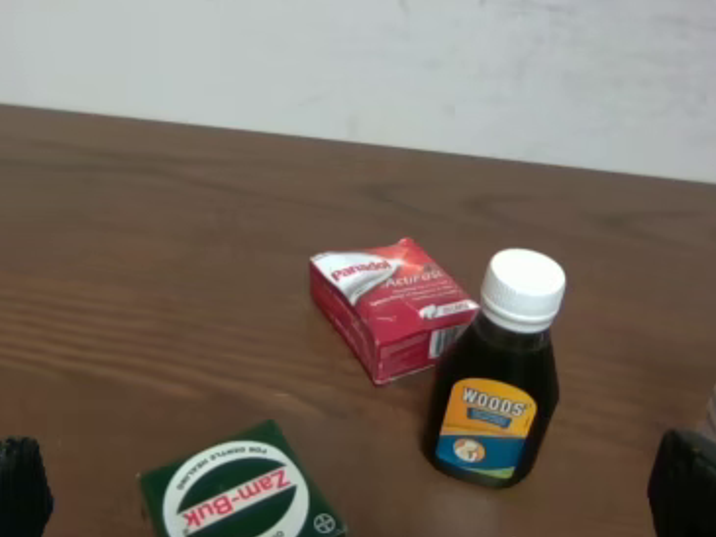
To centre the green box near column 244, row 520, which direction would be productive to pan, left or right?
left
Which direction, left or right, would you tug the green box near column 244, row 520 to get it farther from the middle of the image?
left
